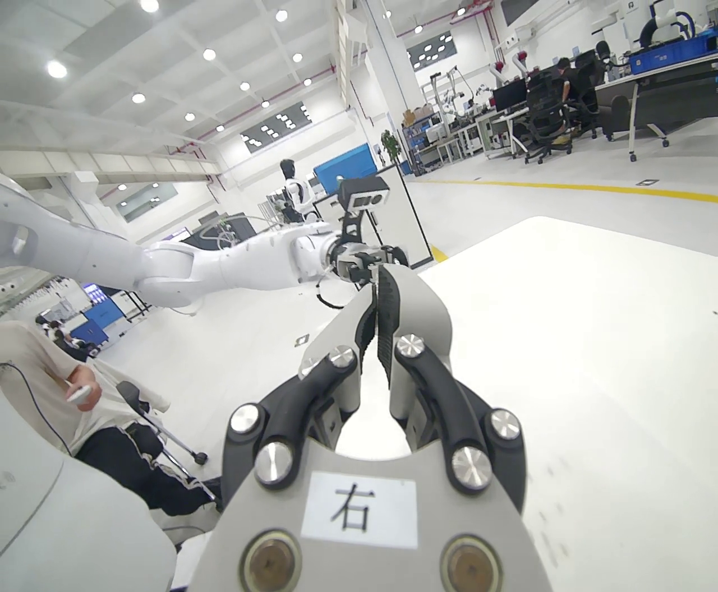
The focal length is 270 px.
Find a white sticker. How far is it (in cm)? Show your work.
Pixel: (374, 498)
Edges: (306, 504), (416, 515)
Span in pixels = sqrt((416 - 306)^2 + (515 - 504)^2) = 111 px
True span ≈ 2.5 cm
Distance from the camera = focal length * true span / span in pixels = 270 * 2.5 / 111 = 6.1 cm
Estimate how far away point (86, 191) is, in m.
4.061
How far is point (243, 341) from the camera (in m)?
2.720
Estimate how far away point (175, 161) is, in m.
5.831
